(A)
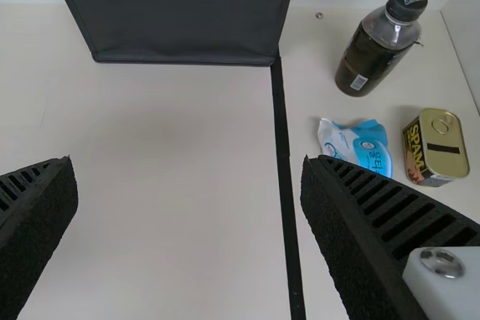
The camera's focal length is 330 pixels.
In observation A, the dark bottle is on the right.
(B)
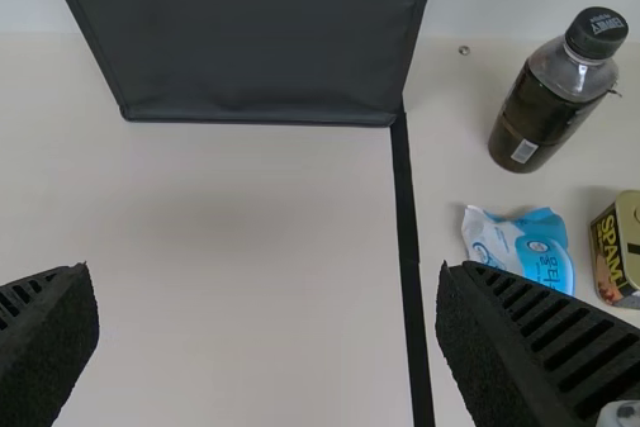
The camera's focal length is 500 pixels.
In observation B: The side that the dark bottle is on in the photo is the right.
